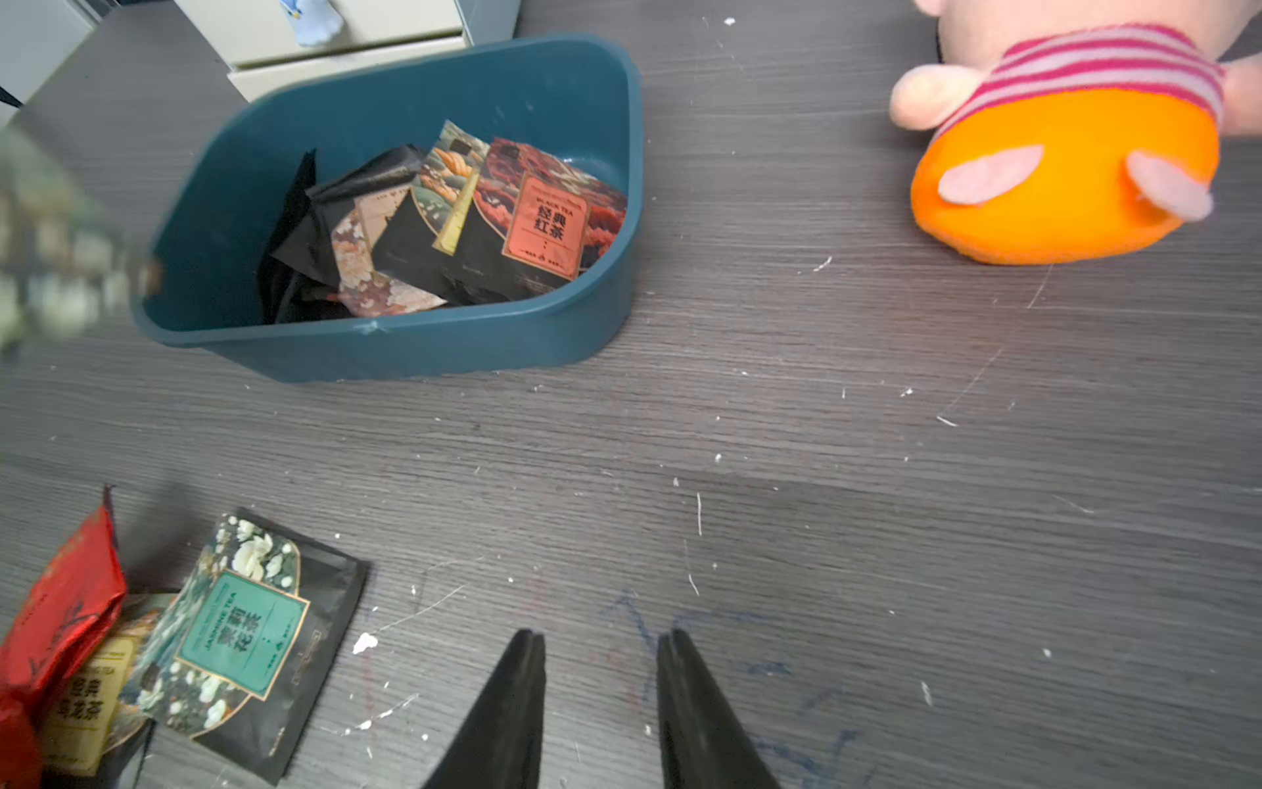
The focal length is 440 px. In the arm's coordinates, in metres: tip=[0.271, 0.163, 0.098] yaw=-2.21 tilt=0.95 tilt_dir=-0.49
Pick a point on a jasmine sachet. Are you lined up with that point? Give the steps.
Jasmine sachet: at (245, 636)
Spot straight below the gripper: (661, 643)
Error right in the image ≈ -0.184 m
Error up in the image ≈ 0.001 m
Image right, in the arm's axes = (cos(yaw), sin(yaw)) = (cos(-2.21), sin(-2.21)) = (-0.597, -0.803)
Image up, in the arm's axes = (-sin(yaw), cos(yaw)) = (0.803, -0.597)
Move = error right × image right + error up × image up = -0.184 × (-0.597, -0.803) + 0.001 × (0.803, -0.597) = (0.111, 0.147) m
Goal = tip + move = (0.271, 0.163) + (0.111, 0.147) = (0.382, 0.310) m
Distance to move = √(0.111² + 0.147²) = 0.184 m
Lined up (within 0.02 m)? 0.184 ≥ 0.02, so no
